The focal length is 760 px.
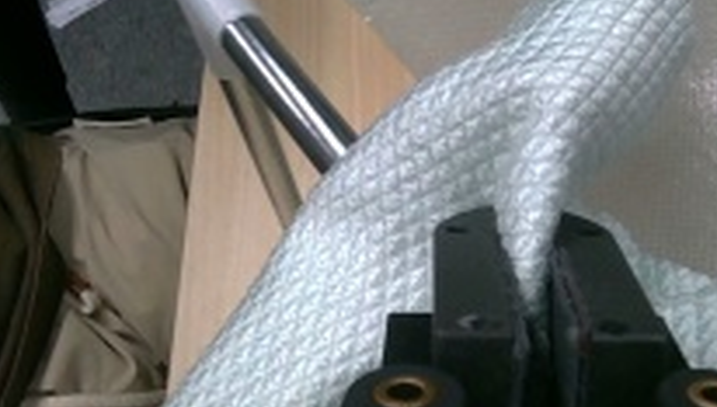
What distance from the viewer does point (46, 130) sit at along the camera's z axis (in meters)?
0.603

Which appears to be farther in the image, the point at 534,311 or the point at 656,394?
the point at 534,311

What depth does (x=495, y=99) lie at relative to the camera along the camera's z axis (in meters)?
0.116

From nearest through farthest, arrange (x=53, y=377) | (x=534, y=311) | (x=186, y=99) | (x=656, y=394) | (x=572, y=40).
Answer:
(x=656, y=394), (x=534, y=311), (x=572, y=40), (x=53, y=377), (x=186, y=99)

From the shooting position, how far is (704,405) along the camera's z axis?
6.5 centimetres

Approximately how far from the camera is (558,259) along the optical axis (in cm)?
9.2

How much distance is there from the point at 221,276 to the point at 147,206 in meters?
0.135

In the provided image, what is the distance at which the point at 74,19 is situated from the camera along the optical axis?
4.374ft

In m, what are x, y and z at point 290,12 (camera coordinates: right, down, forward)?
(-0.036, -0.105, 0.425)

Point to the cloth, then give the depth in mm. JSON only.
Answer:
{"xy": [489, 165], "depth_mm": 115}

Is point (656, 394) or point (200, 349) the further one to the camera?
point (200, 349)

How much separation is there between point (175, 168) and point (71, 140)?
0.083m

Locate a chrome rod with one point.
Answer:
(287, 88)

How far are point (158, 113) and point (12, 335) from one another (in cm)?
25.4

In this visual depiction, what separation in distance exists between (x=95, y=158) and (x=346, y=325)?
42.1cm

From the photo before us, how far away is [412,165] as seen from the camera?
120mm

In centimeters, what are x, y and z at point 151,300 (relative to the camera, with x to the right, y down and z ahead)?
(-11.8, 5.7, 45.4)

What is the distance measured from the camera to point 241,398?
9.2 centimetres

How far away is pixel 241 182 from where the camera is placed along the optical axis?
374 millimetres
